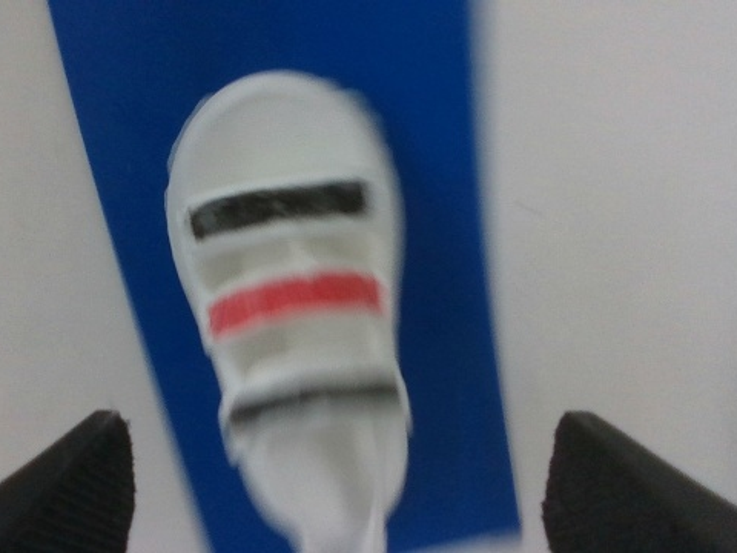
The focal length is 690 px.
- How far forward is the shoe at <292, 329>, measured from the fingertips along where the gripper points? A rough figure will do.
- I'd say 0.06 m.
